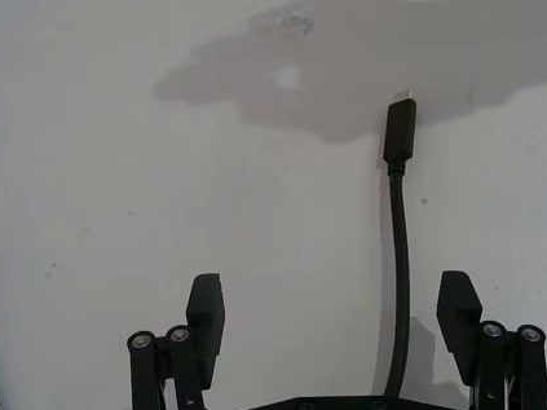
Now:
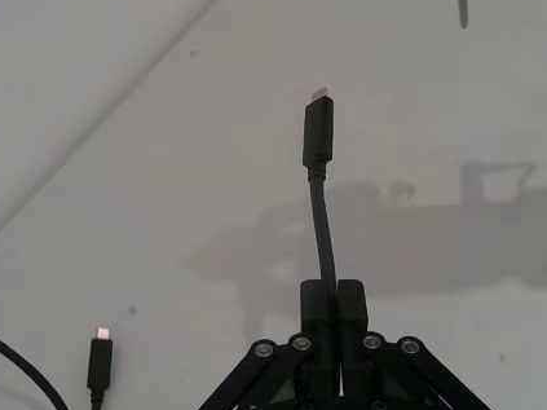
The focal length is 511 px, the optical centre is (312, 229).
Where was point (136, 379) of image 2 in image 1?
[8, 280]
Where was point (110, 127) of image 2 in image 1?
out of view
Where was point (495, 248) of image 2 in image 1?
[415, 85]
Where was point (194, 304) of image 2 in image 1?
[70, 187]
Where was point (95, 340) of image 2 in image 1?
out of view
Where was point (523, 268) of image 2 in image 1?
[446, 103]
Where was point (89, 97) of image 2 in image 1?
out of view
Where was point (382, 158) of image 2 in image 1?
out of view
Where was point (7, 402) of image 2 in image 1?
out of view
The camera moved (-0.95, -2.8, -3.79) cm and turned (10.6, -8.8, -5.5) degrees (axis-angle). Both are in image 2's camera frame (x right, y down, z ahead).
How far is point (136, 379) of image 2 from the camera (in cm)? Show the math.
Match in image 1: (8, 280)
Lens distortion: small
Corrected for the turn = (8, 280) rotated by (-10.6, 8.8, 5.5) degrees = (91, 346)
Shift in x = 91 - 136 = -45 px
Pixels from centre = 91 - 312 = -221 px
Depth = (focal length * move right - pixels from centre * move ahead) / shift = (511 * (-0.95) - (-221) * (-3.79)) / (-45) = (-485.45 - 837.59) / (-45) = -1323.04 / (-45) = 29.4 cm
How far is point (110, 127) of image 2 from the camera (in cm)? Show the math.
Match in image 1: out of view, so can't triangulate
Estimated depth ≈ 45.8 cm
